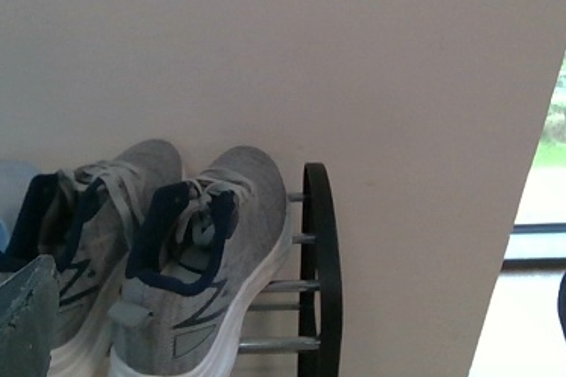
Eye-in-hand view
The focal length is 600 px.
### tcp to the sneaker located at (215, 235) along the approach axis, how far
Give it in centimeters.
around 27.4 centimeters

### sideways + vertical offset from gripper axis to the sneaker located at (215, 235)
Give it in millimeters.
left by 42 millimeters, down by 211 millimeters

